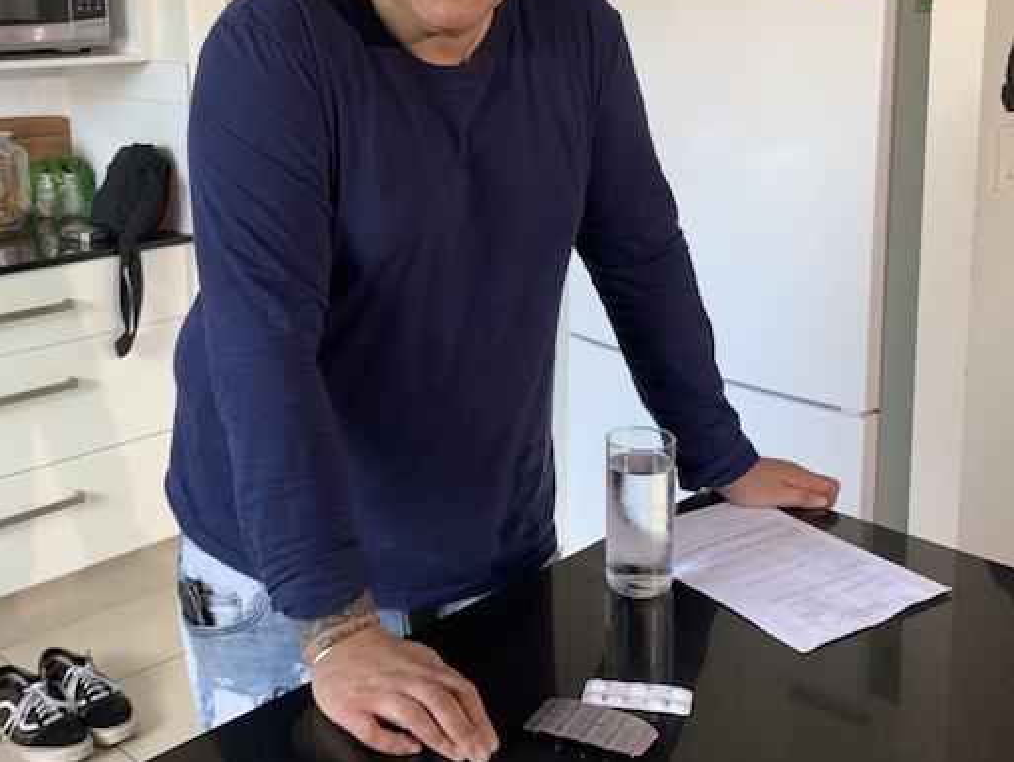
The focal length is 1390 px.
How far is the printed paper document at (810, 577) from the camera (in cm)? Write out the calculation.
Edges: (675, 517), (894, 617)
Real span across the line of sight ≈ 21.8 cm
Span in the image = √((894 - 675)² + (617 - 517)²) = 241 px
Distance = focal length × real span / span in the image = 1390 × 21.8 / 241 = 125.7 cm
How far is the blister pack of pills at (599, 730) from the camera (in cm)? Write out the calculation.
Edges: (535, 712), (655, 741)
Real span across the line of sight ≈ 8.9 cm
Span in the image = √((655 - 535)² + (741 - 712)²) = 123 px
Distance = focal length × real span / span in the image = 1390 × 8.9 / 123 = 100.6 cm
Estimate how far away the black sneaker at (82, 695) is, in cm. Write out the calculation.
Edges: (50, 647), (129, 739)
Real span across the line of sight ≈ 23.0 cm
Span in the image = √((129 - 50)² + (739 - 647)²) = 121 px
Distance = focal length × real span / span in the image = 1390 × 23.0 / 121 = 264.2 cm
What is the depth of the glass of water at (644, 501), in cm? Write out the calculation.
Edges: (640, 425), (640, 598)
Real span across the line of sight ≈ 15.0 cm
Span in the image = 598 - 425 = 173 px
Distance = focal length × real span / span in the image = 1390 × 15.0 / 173 = 120.5 cm
